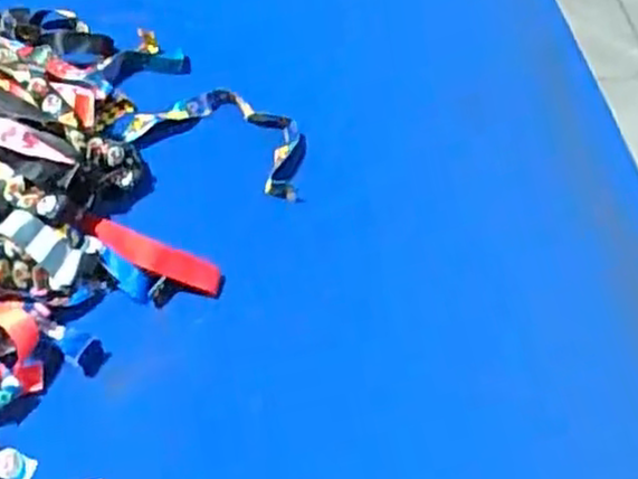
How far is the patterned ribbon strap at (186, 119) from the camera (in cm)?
67.4
